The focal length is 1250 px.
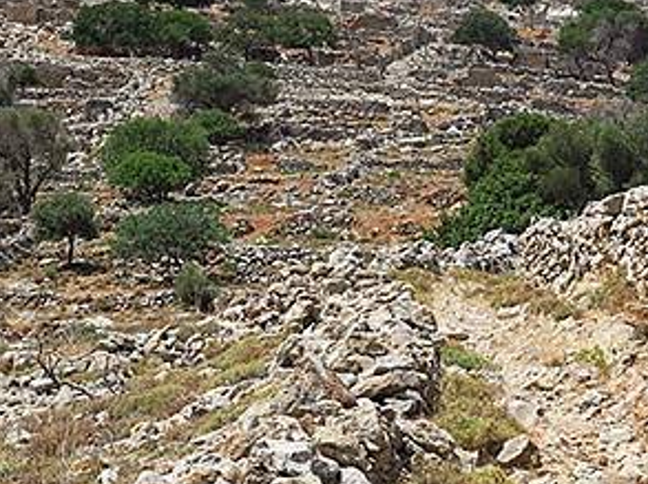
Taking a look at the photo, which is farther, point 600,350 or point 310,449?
point 600,350

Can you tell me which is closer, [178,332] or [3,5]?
[178,332]

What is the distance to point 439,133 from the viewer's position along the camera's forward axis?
47.0m

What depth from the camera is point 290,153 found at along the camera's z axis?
45.7 metres

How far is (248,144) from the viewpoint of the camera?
47.3 meters

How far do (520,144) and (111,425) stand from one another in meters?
23.3

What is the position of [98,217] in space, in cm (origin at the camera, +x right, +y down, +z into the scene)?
(-665, -73, 3769)

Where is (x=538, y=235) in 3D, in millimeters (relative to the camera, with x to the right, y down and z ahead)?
(4109, -125, 23836)

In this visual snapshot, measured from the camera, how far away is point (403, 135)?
4626cm

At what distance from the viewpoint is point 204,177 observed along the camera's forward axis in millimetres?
42381

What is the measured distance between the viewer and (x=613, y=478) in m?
9.98

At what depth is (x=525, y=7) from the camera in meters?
77.5

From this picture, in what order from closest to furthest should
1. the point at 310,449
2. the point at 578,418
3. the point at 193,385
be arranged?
the point at 310,449, the point at 578,418, the point at 193,385

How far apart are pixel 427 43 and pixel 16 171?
29756 mm

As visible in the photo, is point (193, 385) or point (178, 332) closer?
point (193, 385)

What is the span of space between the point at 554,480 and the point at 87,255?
1016 inches

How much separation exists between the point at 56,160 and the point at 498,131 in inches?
571

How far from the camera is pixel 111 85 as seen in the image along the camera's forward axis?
55163 mm

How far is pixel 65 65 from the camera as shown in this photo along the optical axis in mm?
56899

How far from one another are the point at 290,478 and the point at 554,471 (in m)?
2.77

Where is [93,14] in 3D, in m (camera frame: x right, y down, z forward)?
(-11.19, -11.12, 61.83)

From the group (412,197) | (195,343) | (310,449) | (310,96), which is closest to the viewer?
(310,449)

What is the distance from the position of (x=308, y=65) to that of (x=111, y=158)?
19.0 meters
